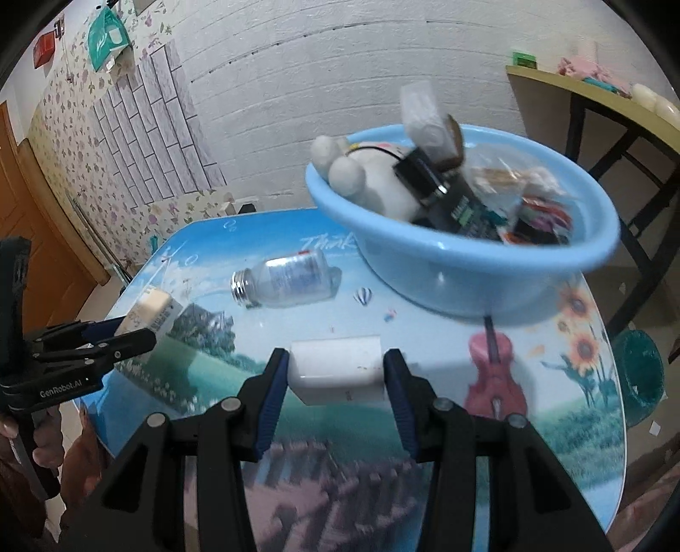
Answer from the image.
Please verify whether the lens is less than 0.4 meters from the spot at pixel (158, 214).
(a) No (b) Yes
(a) No
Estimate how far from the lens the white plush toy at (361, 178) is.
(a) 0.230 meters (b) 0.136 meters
(b) 0.136 meters
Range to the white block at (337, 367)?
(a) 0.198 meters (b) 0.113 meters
(b) 0.113 meters
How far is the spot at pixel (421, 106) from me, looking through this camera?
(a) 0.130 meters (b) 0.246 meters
(a) 0.130 meters
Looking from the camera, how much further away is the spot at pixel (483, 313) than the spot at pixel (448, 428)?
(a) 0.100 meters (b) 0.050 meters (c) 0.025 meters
(a) 0.100 meters
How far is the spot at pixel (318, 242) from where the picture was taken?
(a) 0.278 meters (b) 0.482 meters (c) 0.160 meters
(a) 0.278 meters
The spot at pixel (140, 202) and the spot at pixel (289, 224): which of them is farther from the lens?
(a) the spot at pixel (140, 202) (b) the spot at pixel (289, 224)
(a) the spot at pixel (140, 202)
